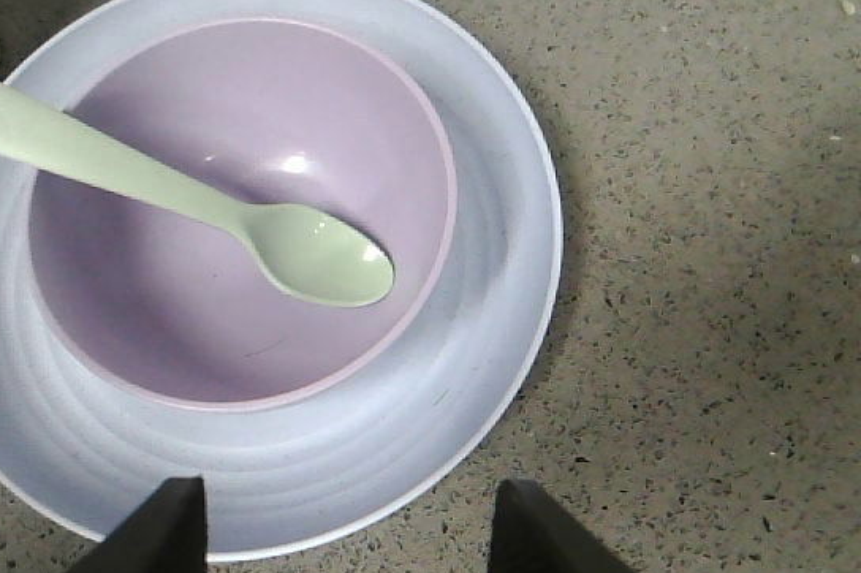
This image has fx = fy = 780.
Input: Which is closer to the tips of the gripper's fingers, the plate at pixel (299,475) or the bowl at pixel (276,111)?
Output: plate
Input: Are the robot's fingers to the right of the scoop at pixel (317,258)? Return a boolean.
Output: true
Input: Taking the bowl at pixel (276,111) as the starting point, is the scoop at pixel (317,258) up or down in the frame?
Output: down
